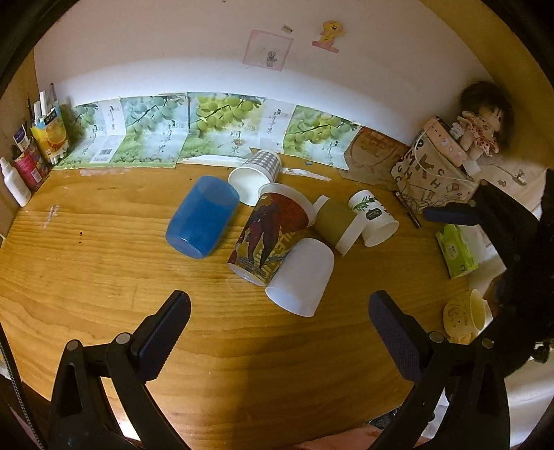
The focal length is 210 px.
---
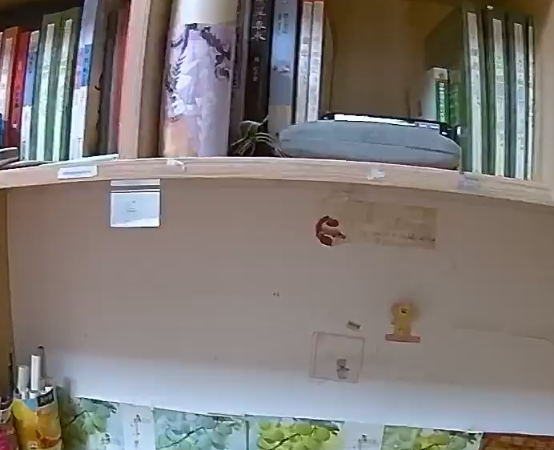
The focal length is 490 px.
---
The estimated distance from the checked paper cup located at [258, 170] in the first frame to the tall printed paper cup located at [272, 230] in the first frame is 10 centimetres.
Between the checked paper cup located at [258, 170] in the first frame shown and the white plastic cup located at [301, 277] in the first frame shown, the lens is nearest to the white plastic cup.
